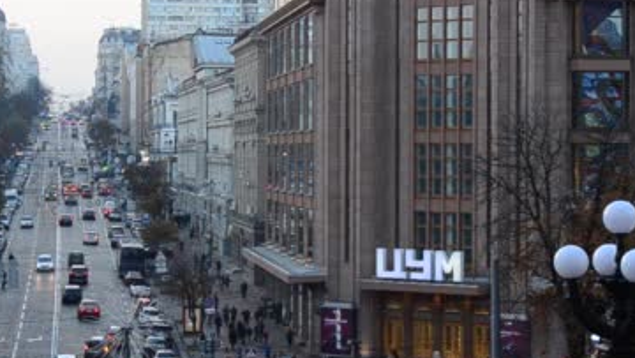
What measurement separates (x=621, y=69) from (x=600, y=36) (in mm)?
1505

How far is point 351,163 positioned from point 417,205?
353 centimetres

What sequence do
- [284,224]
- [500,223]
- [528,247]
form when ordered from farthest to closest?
[284,224] → [500,223] → [528,247]

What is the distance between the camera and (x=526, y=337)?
195ft

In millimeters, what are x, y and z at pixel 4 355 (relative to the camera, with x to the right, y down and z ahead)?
(-13405, 7552, 67340)

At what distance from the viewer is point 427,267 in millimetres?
61470

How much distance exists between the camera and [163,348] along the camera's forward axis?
66.8 m

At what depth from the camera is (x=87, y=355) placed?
215 feet

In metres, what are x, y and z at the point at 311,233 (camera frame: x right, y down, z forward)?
(-0.27, 2.44, 70.07)

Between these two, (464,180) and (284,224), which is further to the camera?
(284,224)

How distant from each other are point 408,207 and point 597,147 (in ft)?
27.4

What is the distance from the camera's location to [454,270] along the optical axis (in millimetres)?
61000

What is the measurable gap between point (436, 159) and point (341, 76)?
5.73 meters

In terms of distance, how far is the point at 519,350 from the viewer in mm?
59721

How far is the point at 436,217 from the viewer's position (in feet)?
206

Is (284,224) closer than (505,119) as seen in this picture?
No

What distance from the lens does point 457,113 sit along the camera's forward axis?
62.4 m

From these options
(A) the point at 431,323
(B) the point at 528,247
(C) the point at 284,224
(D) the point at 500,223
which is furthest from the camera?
(C) the point at 284,224

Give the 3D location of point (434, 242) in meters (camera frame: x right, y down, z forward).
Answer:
(4.70, 2.54, 62.97)

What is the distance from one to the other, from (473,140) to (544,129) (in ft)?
25.6

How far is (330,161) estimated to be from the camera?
66186 mm

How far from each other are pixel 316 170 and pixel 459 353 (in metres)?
11.4

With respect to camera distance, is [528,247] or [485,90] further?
[485,90]
